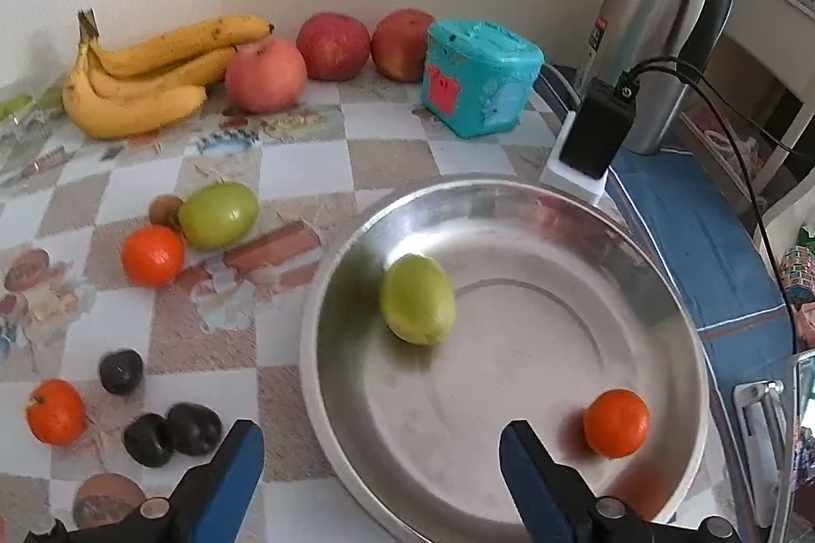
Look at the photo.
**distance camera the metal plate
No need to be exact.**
237 millimeters.

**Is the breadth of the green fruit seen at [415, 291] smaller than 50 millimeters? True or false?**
True.

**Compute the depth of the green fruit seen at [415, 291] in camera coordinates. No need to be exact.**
197 millimeters.

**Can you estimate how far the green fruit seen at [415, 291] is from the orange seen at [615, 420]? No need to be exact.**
120 millimeters.

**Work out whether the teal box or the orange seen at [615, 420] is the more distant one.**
The teal box.

